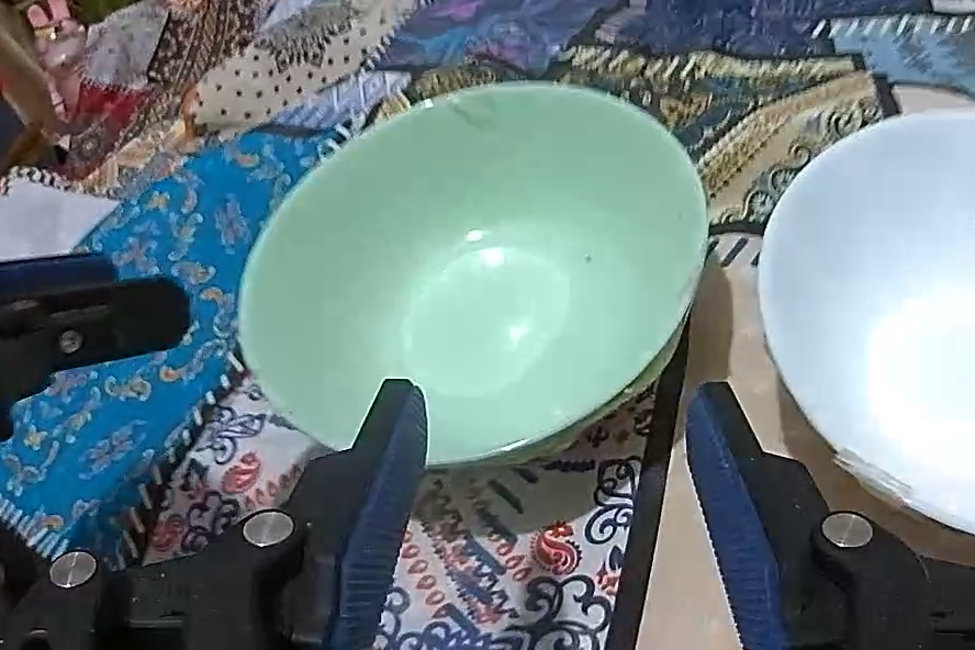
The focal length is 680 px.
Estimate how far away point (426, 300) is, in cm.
24.6
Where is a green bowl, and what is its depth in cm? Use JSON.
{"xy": [505, 248], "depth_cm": 25.1}
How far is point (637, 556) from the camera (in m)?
0.161
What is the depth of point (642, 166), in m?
0.210
